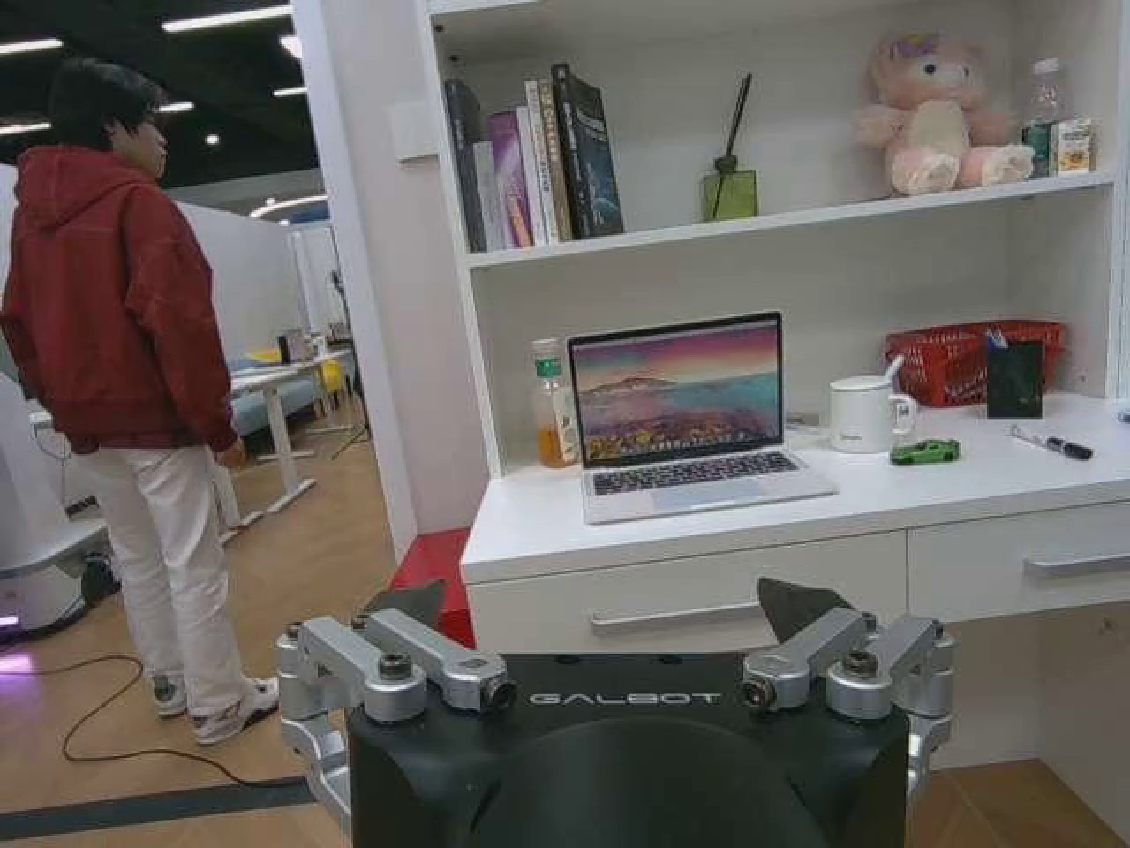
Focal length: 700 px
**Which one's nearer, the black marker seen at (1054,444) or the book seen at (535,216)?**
black marker

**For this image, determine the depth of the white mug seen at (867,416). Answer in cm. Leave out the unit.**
96.3

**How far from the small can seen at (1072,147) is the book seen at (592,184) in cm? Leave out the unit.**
72.3

